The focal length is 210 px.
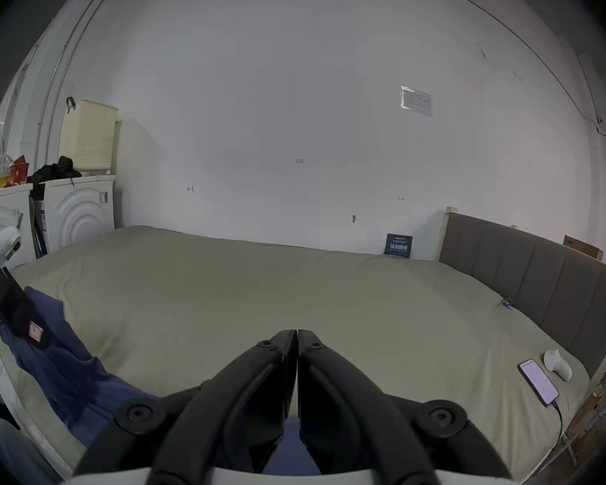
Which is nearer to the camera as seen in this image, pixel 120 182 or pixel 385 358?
pixel 385 358

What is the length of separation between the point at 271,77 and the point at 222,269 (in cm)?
107.9

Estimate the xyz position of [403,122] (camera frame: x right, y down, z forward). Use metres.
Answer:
(0.593, -0.701, 1.006)

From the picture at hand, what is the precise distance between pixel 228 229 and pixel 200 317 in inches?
31.21

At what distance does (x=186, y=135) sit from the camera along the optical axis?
1022 mm

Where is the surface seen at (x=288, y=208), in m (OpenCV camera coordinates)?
(-0.081, -0.186, 1.134)

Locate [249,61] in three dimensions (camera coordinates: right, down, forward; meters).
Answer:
(-0.310, -1.082, 0.909)

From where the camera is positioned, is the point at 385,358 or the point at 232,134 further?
the point at 232,134

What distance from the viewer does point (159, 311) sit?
0.41 meters

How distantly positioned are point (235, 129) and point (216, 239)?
2.071ft

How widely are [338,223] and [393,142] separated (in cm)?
57.4

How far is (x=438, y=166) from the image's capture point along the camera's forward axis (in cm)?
106.4

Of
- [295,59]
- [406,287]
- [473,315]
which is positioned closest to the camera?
[473,315]

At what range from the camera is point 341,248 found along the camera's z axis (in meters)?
1.19

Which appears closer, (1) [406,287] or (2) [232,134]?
(1) [406,287]

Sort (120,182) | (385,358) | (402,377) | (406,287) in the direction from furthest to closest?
(120,182), (406,287), (385,358), (402,377)

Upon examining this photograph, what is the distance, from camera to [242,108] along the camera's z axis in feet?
3.26

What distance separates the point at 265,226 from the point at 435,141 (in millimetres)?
1169

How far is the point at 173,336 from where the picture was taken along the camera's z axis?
0.35m

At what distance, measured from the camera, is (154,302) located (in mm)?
439

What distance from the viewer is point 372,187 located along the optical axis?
1.10 metres

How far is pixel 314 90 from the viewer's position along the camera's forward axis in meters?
0.97

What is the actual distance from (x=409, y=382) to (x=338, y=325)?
21.8cm
